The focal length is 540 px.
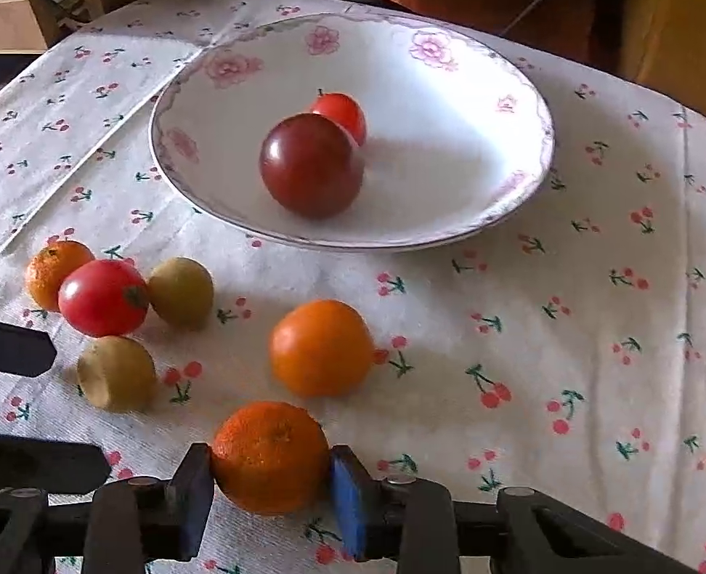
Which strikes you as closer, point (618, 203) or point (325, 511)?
point (325, 511)

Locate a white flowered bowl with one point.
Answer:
(455,55)

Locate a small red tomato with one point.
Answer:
(340, 113)

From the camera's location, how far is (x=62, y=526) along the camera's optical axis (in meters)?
0.074

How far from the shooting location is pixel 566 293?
0.210 metres

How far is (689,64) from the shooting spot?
0.261 meters

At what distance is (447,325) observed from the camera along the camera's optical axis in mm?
202

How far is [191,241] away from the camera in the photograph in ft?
0.746

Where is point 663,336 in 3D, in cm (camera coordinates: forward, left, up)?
(19.6, -13.0, -1.8)

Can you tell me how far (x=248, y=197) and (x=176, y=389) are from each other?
0.090 m

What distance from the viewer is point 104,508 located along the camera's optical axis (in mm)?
76

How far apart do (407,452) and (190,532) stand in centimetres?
9.5

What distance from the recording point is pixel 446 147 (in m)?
0.254

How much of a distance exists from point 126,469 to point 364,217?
0.137 meters

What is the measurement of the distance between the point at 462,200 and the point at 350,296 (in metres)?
0.066

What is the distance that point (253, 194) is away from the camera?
0.756 feet

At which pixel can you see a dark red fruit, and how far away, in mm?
(311, 166), 202 mm

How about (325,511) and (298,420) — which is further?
(325,511)

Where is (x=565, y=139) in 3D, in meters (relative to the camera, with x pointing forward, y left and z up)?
(0.267, -0.116, 0.080)

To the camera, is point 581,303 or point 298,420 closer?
point 298,420
